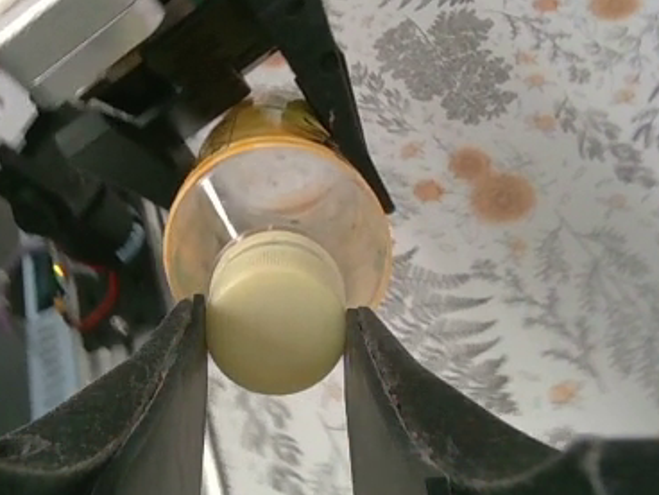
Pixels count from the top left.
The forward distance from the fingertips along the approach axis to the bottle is 0.009 m.
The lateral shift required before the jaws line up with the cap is 0.001 m to the left.
